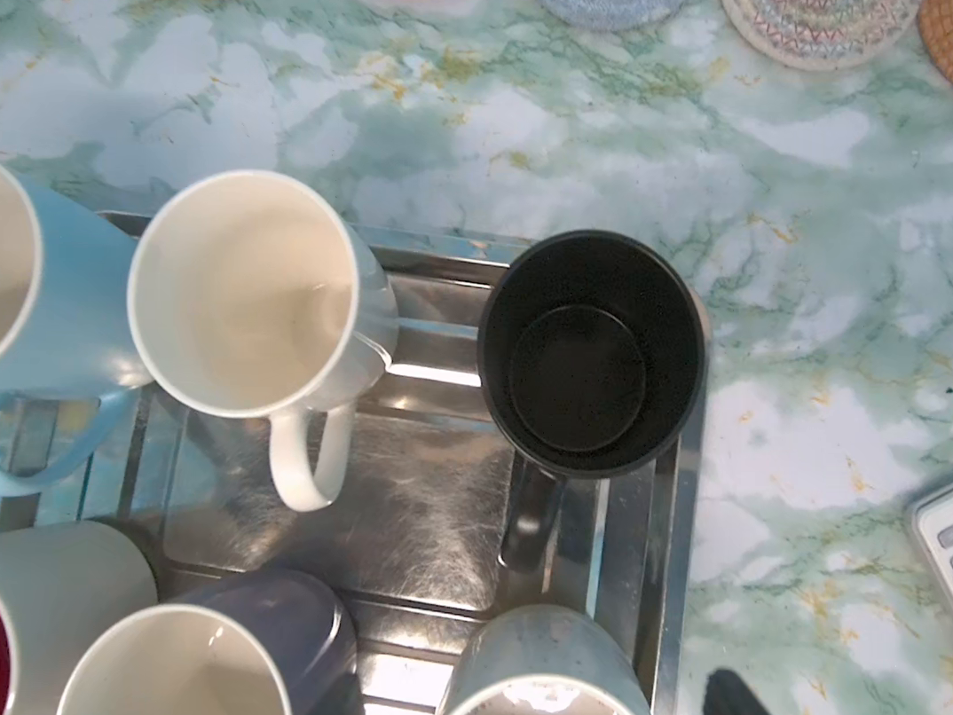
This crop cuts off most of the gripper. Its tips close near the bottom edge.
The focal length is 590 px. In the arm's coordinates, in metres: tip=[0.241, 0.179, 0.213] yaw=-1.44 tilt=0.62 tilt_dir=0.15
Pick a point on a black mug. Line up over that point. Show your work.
Black mug: pixel (588, 325)
Where the gripper would land: (527, 542)
Error right in the image: about 0.032 m
Error up in the image: about 0.102 m
Image right, in the arm's axes = (cos(yaw), sin(yaw)) = (cos(-1.44), sin(-1.44)) = (0.130, -0.991)
Image up, in the arm's axes = (-sin(yaw), cos(yaw)) = (0.991, 0.130)
Move = error right * image right + error up * image up = 0.032 * (0.130, -0.991) + 0.102 * (0.991, 0.130) = (0.105, -0.018) m
New position = tip + move = (0.241, 0.179) + (0.105, -0.018) = (0.346, 0.161) m
Length of the move = sqrt(0.105^2 + (-0.018)^2) = 0.107 m
Lined up already (within 0.02 m)? 0.107 >= 0.02, so no
